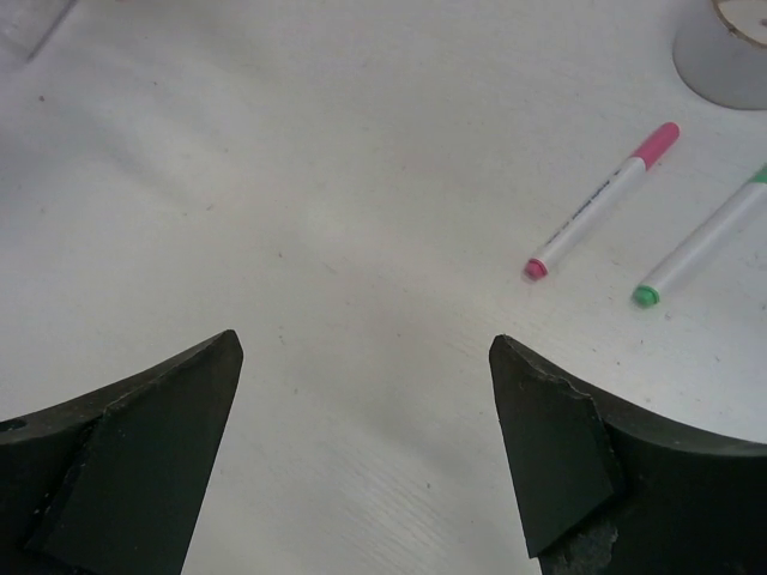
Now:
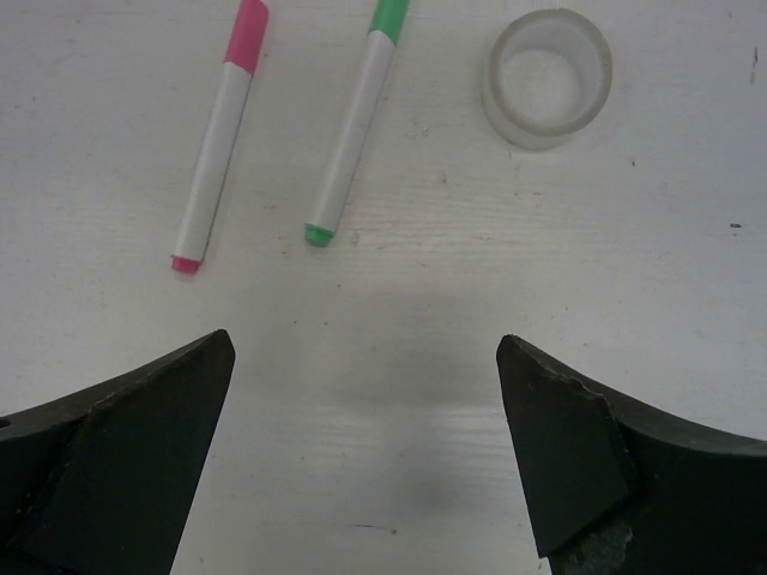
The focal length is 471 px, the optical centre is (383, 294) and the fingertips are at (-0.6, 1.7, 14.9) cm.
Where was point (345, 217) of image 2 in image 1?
[669, 296]
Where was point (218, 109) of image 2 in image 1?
[616, 183]
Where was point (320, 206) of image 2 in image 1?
[665, 278]
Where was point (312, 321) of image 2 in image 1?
[608, 356]
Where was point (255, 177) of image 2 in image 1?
[613, 238]
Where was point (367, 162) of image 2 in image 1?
[706, 267]
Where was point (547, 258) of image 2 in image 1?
out of view
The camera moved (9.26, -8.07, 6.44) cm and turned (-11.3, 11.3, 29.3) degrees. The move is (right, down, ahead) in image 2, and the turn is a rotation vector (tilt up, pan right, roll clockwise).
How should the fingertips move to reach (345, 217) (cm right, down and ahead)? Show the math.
Match in image 1: (669, 296)
Lens distortion: small
Without the rotation = (669, 296) rotated by (11.3, -11.3, -29.3) degrees = (511, 97)
Shift in x = 511 - 345 = 166 px
Pixels from centre = 511 - 383 = 128 px
Depth = (focal length × move right - pixels from centre × move ahead) / shift = (471 × 9.26 - 128 × 6.44) / 166 = (4361.46 - 824.32) / 166 = 3537.14 / 166 = 21.3 cm
Right of the camera = (x - centre x) × depth / focal length = (345 - 383) × 21.3 / 471 = -1.7 cm
Down from the camera = (y - centre y) × depth / focal length = (217 - 294) × 21.3 / 471 = -3.5 cm
From the fingertips = (right, down, depth) - fingertips = (-1.7, -3.5, 21.3) - (-0.6, 1.7, 14.9) = (-1.1, -5.2, 6.4) cm
Would the fingertips close on that exact spot? no
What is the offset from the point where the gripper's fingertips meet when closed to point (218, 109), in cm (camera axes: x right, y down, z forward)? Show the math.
Match in image 1: (616, 183)
Lens distortion: small
Without the rotation = (616, 183) rotated by (11.3, -11.3, -29.3) degrees = (421, 10)
Shift in x = 421 - 218 = 203 px
Pixels from centre = 421 - 383 = 38 px
Depth = (focal length × move right - pixels from centre × move ahead) / shift = (471 × 9.26 - 38 × 6.44) / 203 = (4361.46 - 244.72) / 203 = 4116.74 / 203 = 20.3 cm
Right of the camera ≈ -7.2 cm
Down from the camera ≈ -8.1 cm
From the fingertips = (right, down, depth) - fingertips = (-7.2, -8.1, 20.3) - (-0.6, 1.7, 14.9) = (-6.6, -9.8, 5.4) cm
Would the fingertips close on that exact spot? no
